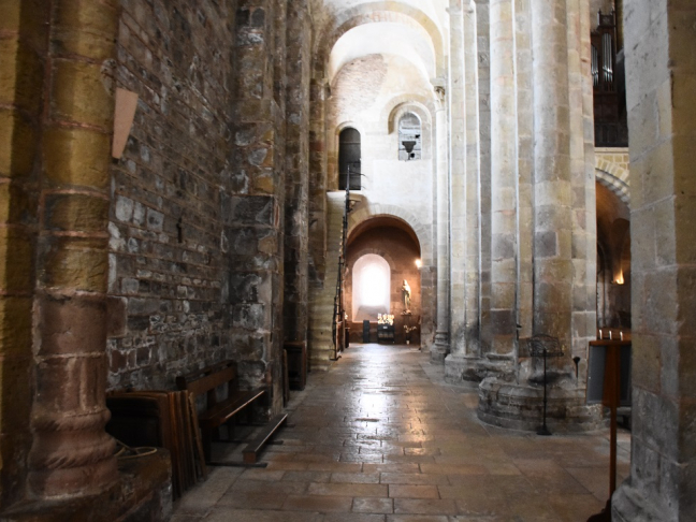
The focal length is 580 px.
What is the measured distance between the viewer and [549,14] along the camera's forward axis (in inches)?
277

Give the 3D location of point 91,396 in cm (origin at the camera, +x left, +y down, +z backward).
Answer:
(130, 69, -296)

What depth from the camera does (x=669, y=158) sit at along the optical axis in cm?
283

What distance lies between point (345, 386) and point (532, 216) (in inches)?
179

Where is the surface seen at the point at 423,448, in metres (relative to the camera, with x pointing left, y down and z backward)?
(-0.76, 1.87, -5.79)

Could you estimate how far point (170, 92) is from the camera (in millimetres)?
5391

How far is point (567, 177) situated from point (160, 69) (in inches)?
184

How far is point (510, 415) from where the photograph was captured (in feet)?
21.8

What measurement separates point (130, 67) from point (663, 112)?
3758mm

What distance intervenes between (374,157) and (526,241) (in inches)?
484

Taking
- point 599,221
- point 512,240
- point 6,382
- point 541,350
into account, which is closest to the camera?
point 6,382

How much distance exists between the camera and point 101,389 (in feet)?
9.98

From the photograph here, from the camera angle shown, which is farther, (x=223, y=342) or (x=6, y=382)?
(x=223, y=342)

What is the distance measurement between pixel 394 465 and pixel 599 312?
1892 centimetres

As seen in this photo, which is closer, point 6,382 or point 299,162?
point 6,382

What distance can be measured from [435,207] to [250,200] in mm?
12211

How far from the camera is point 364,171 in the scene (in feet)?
64.0

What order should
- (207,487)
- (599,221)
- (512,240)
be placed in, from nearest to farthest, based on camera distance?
1. (207,487)
2. (512,240)
3. (599,221)

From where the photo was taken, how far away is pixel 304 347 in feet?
32.5

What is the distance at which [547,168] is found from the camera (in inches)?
269

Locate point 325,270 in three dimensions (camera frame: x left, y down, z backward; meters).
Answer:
(0.58, 0.24, -15.37)

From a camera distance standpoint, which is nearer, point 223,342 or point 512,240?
point 223,342

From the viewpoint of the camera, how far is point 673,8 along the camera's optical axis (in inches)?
113
